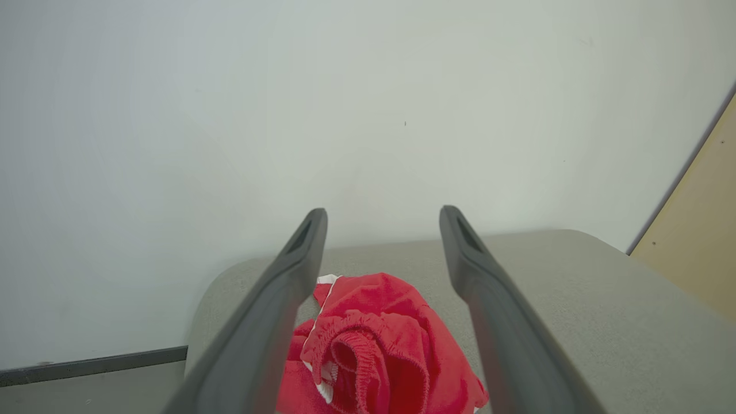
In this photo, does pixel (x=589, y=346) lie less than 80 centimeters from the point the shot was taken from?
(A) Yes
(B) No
A
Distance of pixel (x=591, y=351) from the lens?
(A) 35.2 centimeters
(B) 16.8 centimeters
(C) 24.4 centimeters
A
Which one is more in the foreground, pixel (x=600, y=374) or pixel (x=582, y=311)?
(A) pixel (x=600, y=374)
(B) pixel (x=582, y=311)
A
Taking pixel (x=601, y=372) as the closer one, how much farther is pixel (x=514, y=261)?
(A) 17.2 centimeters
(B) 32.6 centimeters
A
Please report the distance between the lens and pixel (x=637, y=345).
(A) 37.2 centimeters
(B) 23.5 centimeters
A
